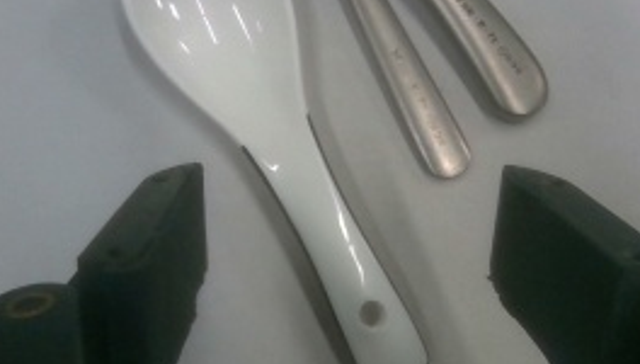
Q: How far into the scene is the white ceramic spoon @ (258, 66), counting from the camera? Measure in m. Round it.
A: 0.14 metres, roughly.
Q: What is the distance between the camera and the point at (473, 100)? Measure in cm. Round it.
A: It's about 15 centimetres away.
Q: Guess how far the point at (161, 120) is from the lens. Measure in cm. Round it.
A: Somewhere near 14 centimetres.
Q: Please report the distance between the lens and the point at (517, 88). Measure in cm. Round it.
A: That's 15 centimetres.
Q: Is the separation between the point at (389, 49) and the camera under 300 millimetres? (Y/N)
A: Y.
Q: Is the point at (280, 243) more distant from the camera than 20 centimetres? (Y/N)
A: N.
